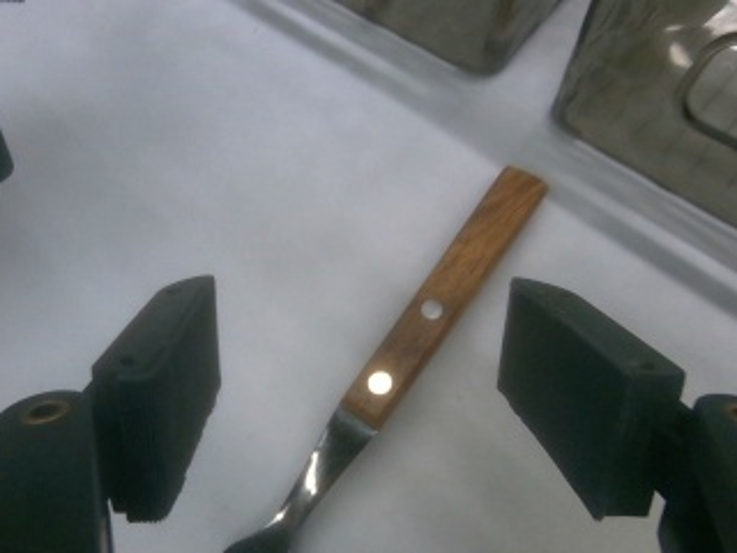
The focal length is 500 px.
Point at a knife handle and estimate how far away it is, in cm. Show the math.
Position in the image: (503, 213)
Edge pixels: (424, 281), (464, 309)
Apparent span = sqrt((464 - 424)**2 + (309 - 281)**2) = 49 px
Actual span ~ 1.4 cm
Distance from the camera = focal length * actual span / apparent span = 500 * 1.4 / 49 = 14.3 cm
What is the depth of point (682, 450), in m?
0.061
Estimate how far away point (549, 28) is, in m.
0.195
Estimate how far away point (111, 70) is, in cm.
22.5
